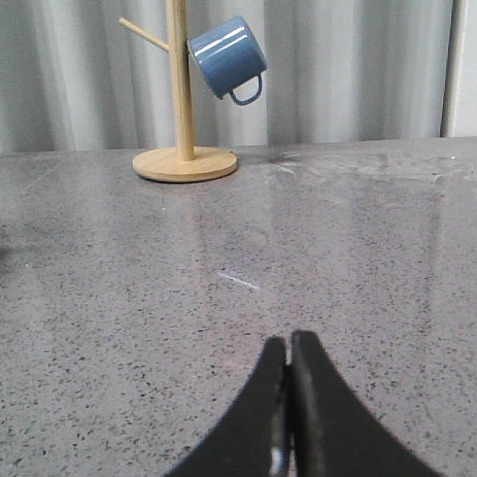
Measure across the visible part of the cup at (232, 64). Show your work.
True size ≈ 6.9 cm
Opposite edges: (205, 78), (261, 50)
Apparent size = sqrt((261 - 205)^2 + (78 - 50)^2) = 63 px
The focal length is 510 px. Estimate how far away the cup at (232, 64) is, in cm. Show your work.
Depth = focal length * true size / apparent size = 510 * 6.9 / 63 = 55.9 cm
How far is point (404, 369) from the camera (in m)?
0.270
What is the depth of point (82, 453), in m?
0.221
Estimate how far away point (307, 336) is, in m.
0.113
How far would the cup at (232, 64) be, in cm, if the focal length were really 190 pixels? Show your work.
Depth = focal length * true size / apparent size = 190 * 6.9 / 63 = 20.8 cm
